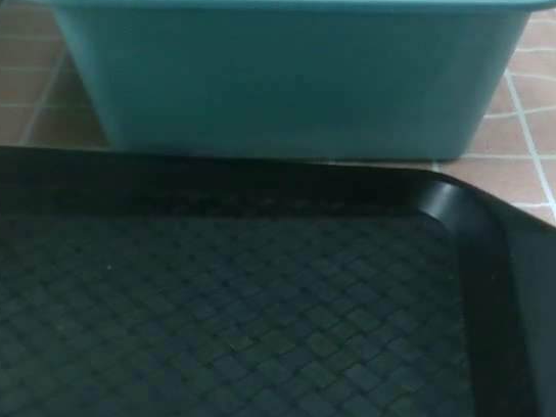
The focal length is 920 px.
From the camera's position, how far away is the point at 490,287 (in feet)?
1.12

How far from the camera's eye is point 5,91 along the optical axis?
0.49 metres

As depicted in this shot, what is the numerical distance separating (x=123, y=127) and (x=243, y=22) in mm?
85

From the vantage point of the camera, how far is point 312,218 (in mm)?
401

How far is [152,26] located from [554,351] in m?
0.20

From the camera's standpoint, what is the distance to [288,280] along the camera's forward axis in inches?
14.41

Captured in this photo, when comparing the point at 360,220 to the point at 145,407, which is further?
the point at 360,220

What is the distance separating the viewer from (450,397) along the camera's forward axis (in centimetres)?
31.3

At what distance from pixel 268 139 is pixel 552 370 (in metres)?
0.19

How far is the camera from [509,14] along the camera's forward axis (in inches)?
14.49

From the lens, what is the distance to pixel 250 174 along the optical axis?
41.6 cm

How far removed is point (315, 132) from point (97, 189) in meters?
0.10

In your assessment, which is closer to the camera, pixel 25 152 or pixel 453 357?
pixel 453 357

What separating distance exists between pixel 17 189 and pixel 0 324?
8.4 centimetres

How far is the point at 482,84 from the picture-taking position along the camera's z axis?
409mm

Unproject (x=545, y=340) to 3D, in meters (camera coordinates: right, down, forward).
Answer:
(0.088, 0.043, 0.297)

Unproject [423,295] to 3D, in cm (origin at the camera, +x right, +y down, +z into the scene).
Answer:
(5.7, 3.4, 35.8)

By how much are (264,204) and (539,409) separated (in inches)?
6.77

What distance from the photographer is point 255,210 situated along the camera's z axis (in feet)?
1.33

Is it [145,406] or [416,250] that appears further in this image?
[416,250]

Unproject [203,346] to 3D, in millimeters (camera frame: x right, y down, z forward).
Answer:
(-27, 50, 333)
